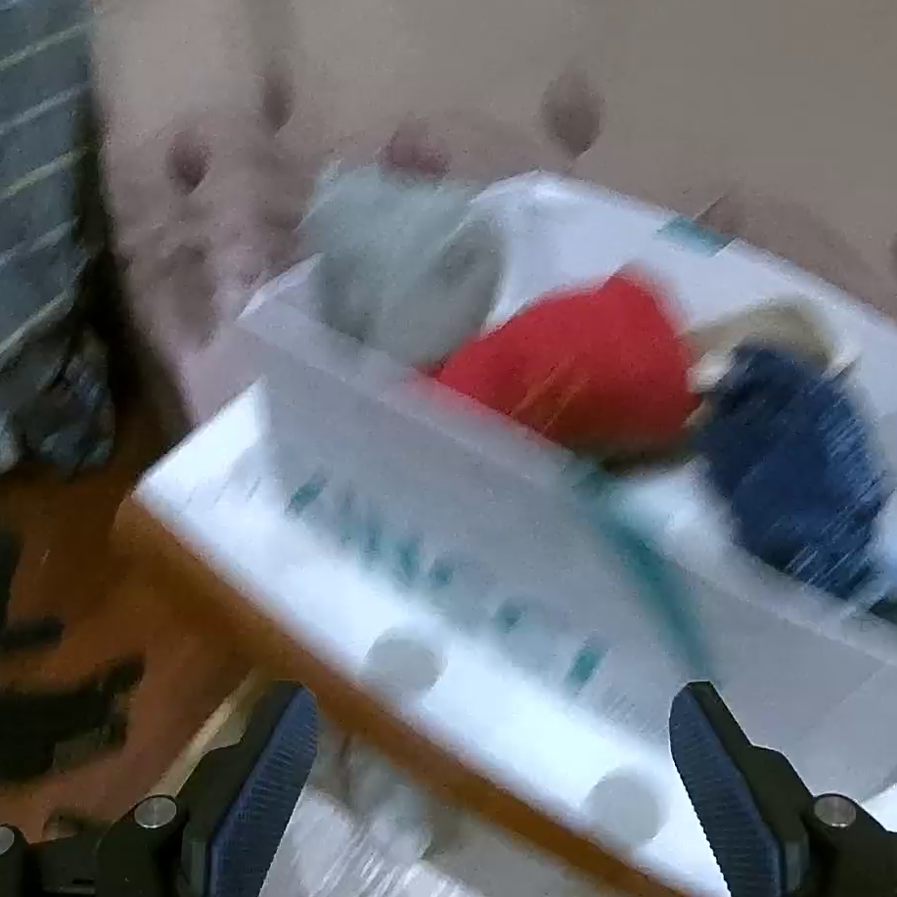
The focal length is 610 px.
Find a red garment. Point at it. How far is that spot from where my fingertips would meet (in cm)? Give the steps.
Where the fingertips would meet: pixel (499, 697), depth: about 12.9 cm
Red garment: pixel (591, 368), depth: about 19.9 cm
Ahead = object depth - fingertip depth = 19.9 - 12.9 = 7.0 cm
Right of the fingertips: about 3.2 cm
Down from the fingertips: about -9.2 cm
Distance = sqrt(ahead^2 + right^2 + down^2) = sqrt(7.0^2 + 3.2^2 + (-9.2)^2) = 12.0 cm
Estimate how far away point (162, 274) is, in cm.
62.4
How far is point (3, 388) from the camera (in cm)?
70.0
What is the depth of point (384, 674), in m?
0.245
